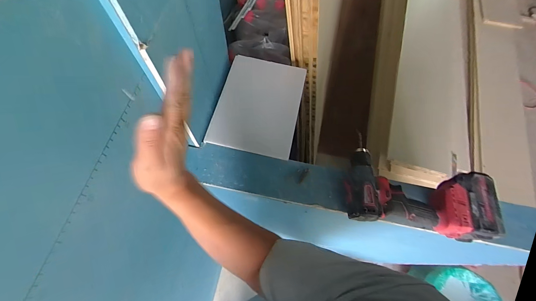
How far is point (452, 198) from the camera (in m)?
0.438
